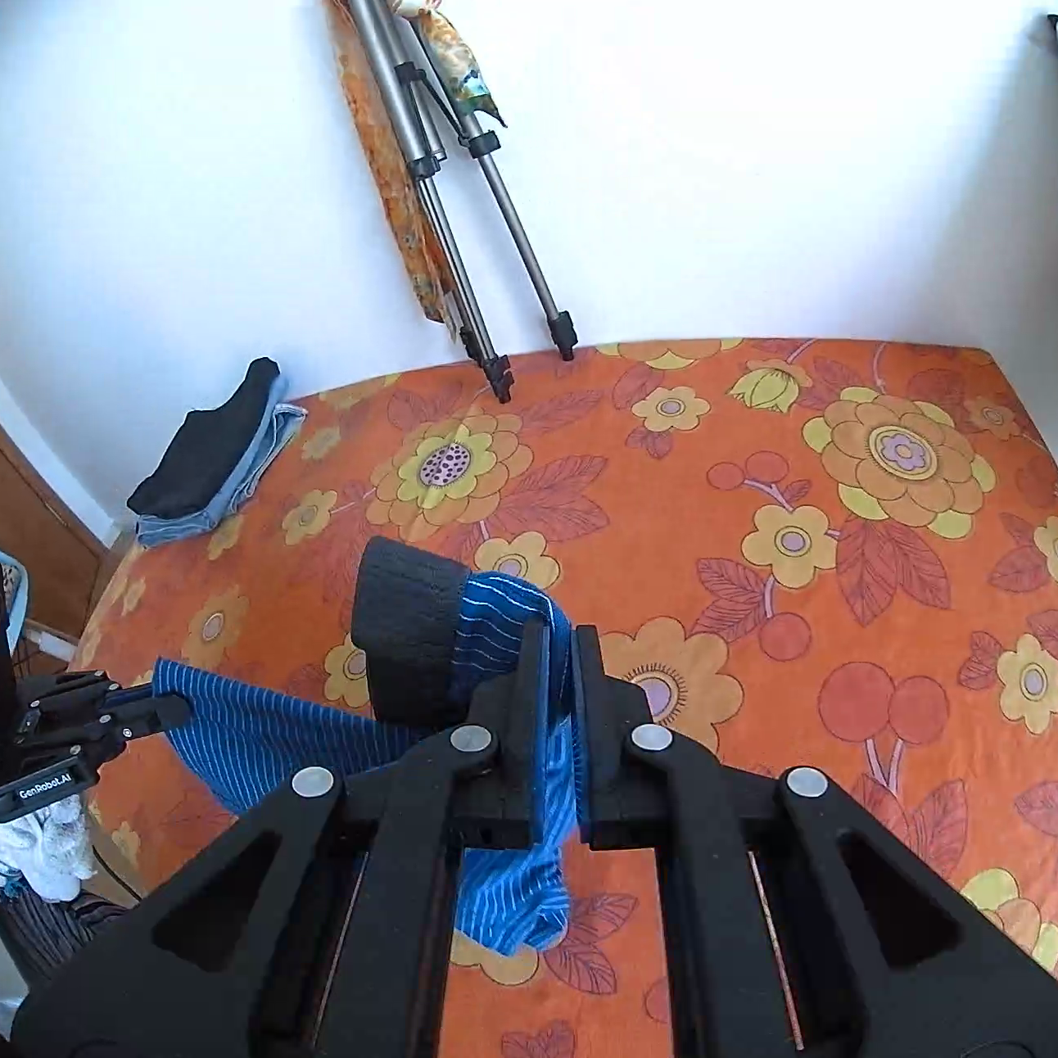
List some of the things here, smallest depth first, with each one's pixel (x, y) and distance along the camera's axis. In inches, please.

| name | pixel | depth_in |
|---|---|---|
| black folded cloth | [209, 445] | 22.5 |
| folded blue jeans | [280, 422] | 24.2 |

